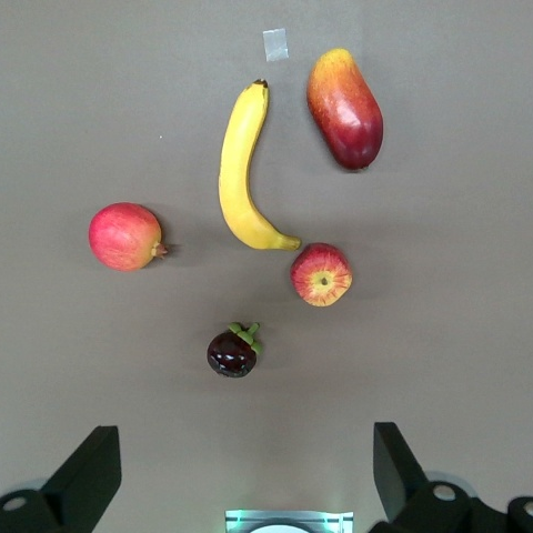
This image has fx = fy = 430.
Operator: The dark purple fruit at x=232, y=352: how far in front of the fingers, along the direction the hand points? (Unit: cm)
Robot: ~35.1 centimeters
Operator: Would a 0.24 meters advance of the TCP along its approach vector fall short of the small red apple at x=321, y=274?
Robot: Yep
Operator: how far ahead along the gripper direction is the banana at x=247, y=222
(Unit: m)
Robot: ~0.333 meters
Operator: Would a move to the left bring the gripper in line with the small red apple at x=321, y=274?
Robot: Nope
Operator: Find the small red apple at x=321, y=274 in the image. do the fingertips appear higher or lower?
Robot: Lower
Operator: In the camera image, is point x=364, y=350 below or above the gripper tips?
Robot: Above
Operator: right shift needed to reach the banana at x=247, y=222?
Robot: Nope
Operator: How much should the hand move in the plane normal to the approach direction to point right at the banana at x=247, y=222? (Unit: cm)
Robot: 2.4 centimeters left and 8.8 centimeters up
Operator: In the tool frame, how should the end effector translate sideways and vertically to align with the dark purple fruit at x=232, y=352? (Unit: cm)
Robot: 4.3 centimeters left and 6.7 centimeters down
